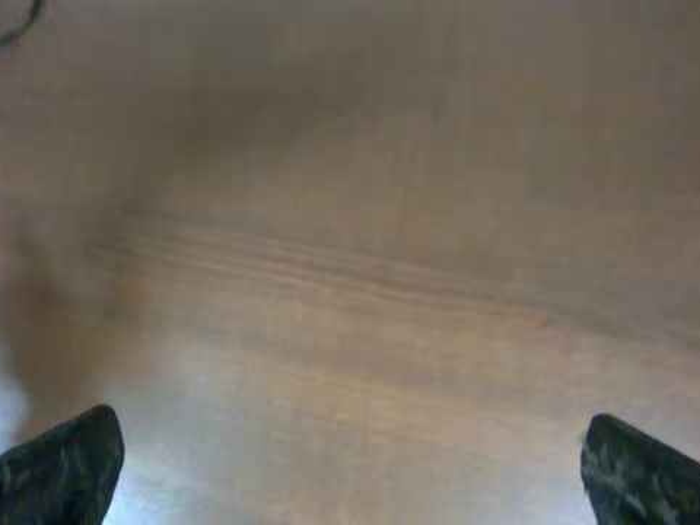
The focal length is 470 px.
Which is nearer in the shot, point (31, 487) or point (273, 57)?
point (31, 487)

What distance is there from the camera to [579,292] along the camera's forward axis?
1.065 feet

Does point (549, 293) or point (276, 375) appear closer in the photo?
point (549, 293)

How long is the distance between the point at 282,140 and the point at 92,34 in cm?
25.2

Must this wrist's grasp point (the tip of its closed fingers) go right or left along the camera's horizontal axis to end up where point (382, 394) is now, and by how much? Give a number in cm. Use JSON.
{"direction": "right", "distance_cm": 2.3}

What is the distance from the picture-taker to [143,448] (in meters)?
0.40

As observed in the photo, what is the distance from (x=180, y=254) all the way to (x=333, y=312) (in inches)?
5.87

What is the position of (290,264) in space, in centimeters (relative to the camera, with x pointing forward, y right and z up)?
(38.5, -4.7, -0.2)

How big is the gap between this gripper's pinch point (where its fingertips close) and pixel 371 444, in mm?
272

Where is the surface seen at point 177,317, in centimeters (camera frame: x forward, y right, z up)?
(40.6, -14.7, -4.7)

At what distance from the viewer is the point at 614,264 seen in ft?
1.05

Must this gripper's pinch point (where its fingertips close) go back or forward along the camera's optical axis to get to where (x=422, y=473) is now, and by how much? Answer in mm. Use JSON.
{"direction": "forward", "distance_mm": 240}

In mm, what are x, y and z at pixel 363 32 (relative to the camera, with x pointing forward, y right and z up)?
(398, 12, 194)

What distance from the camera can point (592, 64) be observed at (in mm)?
345

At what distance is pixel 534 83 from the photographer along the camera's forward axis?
13.93 inches

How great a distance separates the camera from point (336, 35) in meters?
0.40

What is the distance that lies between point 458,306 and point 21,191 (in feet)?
1.45

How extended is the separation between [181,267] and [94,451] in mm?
343

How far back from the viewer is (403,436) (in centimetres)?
34.2

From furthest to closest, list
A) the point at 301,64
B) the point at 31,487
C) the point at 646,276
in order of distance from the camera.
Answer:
the point at 301,64, the point at 646,276, the point at 31,487

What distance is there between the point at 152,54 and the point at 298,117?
0.17 meters

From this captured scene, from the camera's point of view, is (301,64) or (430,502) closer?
(430,502)

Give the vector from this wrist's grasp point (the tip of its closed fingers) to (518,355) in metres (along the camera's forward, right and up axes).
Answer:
(0.234, 0.117, -0.030)

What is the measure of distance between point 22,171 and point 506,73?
468 millimetres

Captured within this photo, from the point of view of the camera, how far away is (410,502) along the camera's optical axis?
0.34m

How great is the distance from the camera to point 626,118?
333 millimetres

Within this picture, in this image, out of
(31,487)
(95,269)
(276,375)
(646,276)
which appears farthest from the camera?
(95,269)
